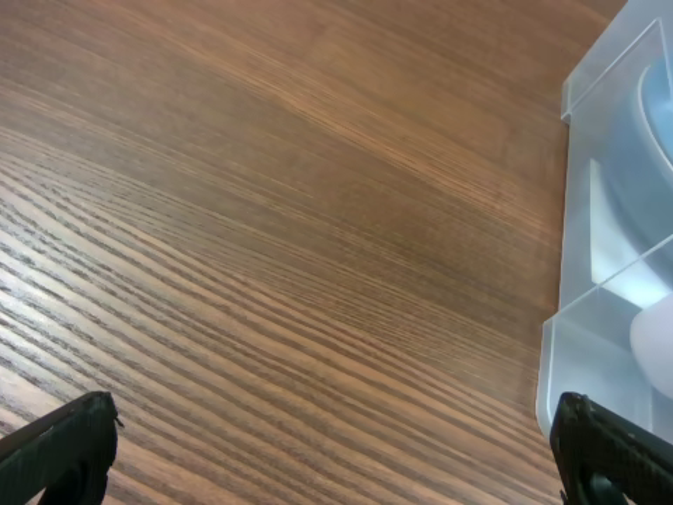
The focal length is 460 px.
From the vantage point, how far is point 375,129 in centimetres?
30.7

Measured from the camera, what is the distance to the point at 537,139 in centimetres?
36.0

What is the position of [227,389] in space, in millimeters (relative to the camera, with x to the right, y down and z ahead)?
(-48, 60, 200)

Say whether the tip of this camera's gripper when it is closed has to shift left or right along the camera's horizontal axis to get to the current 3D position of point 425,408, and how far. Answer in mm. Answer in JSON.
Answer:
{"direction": "right", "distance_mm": 45}

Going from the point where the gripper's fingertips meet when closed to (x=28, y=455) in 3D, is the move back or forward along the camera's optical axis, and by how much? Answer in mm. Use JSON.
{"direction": "back", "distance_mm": 26}

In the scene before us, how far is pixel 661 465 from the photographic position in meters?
0.065

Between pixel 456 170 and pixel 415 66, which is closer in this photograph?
pixel 456 170

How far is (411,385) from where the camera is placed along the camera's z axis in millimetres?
227

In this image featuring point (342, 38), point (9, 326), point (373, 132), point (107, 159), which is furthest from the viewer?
point (342, 38)

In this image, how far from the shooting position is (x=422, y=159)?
1.010 ft

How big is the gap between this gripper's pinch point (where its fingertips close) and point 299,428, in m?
0.116

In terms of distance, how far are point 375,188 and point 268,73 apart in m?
0.106

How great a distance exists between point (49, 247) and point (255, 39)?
195mm

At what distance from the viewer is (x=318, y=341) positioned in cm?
22.3

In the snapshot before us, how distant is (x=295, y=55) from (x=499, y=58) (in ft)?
0.640

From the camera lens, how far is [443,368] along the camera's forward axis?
9.34 inches

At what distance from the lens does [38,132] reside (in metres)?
0.229

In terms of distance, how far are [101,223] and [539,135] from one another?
322 mm

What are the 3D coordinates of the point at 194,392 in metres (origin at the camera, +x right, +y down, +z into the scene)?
(-0.061, 0.060, 0.195)

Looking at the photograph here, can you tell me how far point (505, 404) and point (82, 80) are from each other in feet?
0.953

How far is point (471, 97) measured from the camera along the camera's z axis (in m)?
0.360

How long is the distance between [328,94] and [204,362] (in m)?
0.196

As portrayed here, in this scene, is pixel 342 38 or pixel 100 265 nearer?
pixel 100 265

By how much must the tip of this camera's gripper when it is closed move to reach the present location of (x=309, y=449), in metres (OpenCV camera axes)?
(-0.011, 0.052, 0.103)

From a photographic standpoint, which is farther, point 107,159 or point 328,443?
point 107,159

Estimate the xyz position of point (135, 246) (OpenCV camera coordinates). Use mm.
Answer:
(-96, -3, 217)

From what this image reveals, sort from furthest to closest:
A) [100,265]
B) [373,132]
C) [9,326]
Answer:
[373,132] > [100,265] > [9,326]
